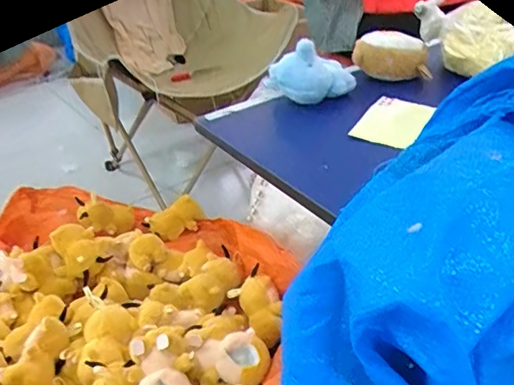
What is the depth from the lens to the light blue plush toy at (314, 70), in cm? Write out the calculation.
Edge pixels: (286, 54), (340, 96)
Actual size parallel to the image plane ~ 9.5 cm
Size in pixels = sqrt((340 - 286)**2 + (96 - 54)**2) = 68 px
Focal length ~ 520 px
Distance = focal length * actual size / size in pixels = 520 * 9.5 / 68 = 72.6 cm
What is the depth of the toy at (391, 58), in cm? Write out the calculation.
Edge pixels: (352, 55), (428, 55)
Actual size parallel to the image plane ~ 11.3 cm
Size in pixels = 428 - 352 = 76 px
Distance = focal length * actual size / size in pixels = 520 * 11.3 / 76 = 77.3 cm
